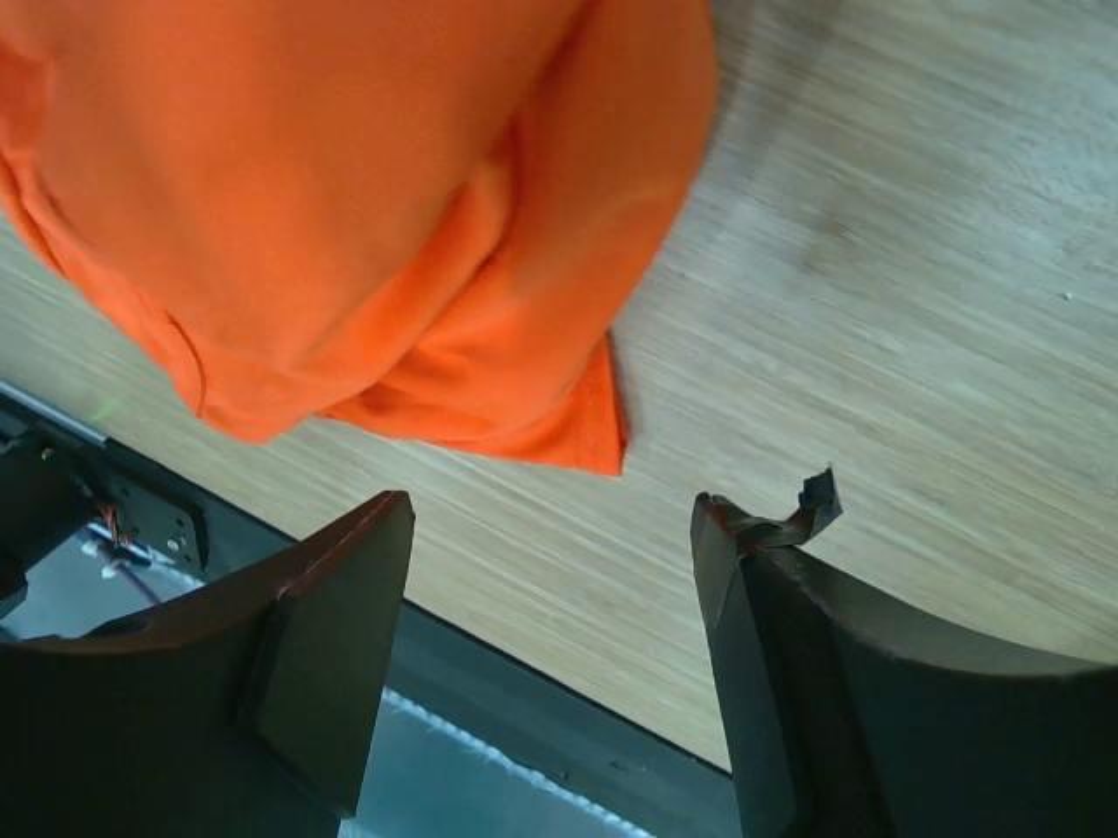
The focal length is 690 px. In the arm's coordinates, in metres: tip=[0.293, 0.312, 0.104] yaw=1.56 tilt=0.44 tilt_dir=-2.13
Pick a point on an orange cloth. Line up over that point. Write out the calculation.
Orange cloth: at (381, 217)
Going straight down, the gripper lands at: (657, 321)
Gap right in the image ≈ -0.042 m
Gap up in the image ≈ 0.054 m
Image right, in the arm's axes = (cos(yaw), sin(yaw)) = (cos(1.56), sin(1.56)) = (0.011, 1.000)
Image up, in the arm's axes = (-sin(yaw), cos(yaw)) = (-1.000, 0.011)
Move = gap right * image right + gap up * image up = -0.042 * (0.011, 1.000) + 0.054 * (-1.000, 0.011) = (-0.054, -0.041) m
Goal = tip + move = (0.293, 0.312) + (-0.054, -0.041) = (0.239, 0.271) m
Distance to move = sqrt((-0.054)^2 + (-0.041)^2) = 0.068 m
Already lined up (within 0.02 m)? 0.068 >= 0.02, so no
